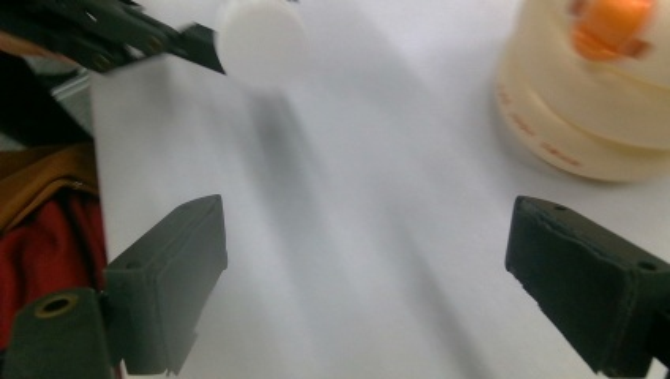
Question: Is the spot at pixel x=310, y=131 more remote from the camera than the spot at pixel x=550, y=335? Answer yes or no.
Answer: Yes.

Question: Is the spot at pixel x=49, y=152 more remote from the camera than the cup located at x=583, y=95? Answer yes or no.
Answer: Yes.

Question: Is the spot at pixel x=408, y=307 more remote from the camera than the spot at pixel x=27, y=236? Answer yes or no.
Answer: No.

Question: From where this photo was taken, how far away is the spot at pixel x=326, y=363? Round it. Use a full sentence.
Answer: The distance between the lens and the spot at pixel x=326, y=363 is 16 centimeters.

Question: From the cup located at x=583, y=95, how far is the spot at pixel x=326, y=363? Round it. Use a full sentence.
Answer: The estimated distance from the spot at pixel x=326, y=363 to the cup located at x=583, y=95 is 15 centimeters.

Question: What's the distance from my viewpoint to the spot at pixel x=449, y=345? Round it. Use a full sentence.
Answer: The range from the camera to the spot at pixel x=449, y=345 is 15 centimeters.

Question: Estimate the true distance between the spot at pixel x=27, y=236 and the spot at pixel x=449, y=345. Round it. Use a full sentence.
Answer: Taking depth into account, the spot at pixel x=27, y=236 and the spot at pixel x=449, y=345 are 33 centimeters apart.

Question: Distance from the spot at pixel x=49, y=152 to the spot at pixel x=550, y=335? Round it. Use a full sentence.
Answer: The segment joining the spot at pixel x=550, y=335 and the spot at pixel x=49, y=152 has a length of 45 centimeters.

